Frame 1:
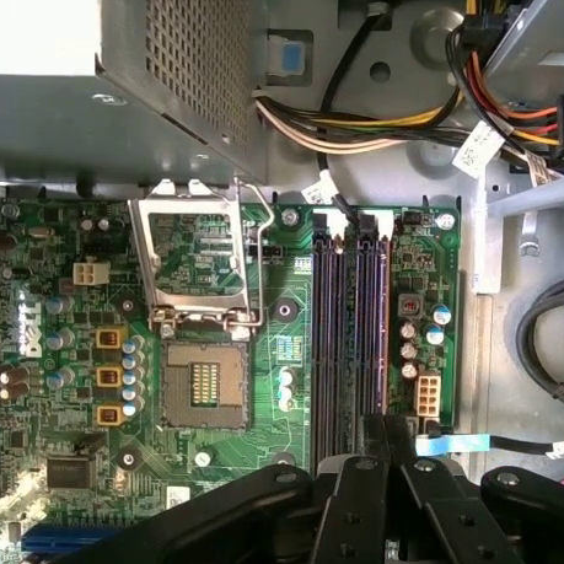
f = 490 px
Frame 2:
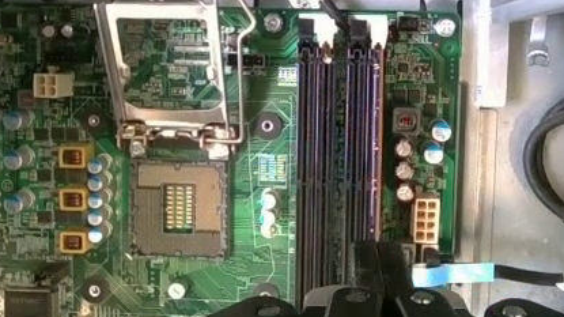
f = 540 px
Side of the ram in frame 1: right.
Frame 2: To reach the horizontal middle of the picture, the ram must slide left.
